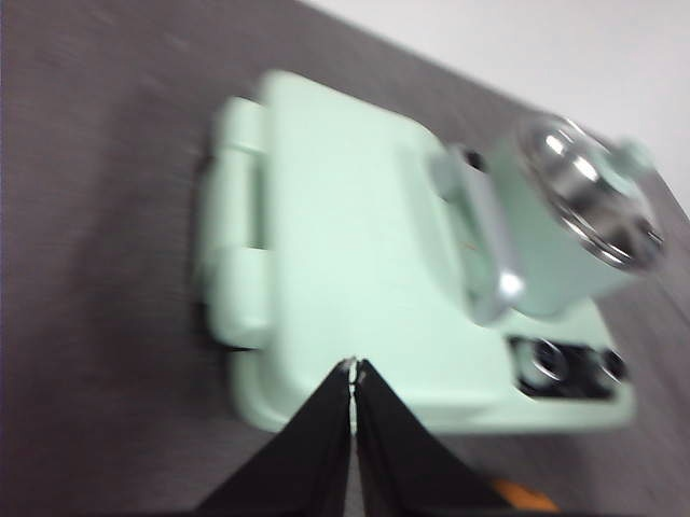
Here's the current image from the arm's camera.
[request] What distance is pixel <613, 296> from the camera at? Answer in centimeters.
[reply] It's roughly 61.7 cm from the lens.
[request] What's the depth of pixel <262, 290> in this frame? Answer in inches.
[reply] Pixel <262, 290> sits about 10.2 in away.
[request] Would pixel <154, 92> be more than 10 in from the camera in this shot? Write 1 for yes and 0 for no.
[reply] 1
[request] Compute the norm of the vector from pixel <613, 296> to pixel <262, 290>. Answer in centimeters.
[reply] The distance is about 51.8 cm.
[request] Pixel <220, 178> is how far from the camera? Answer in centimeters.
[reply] I'd say 30.5 cm.
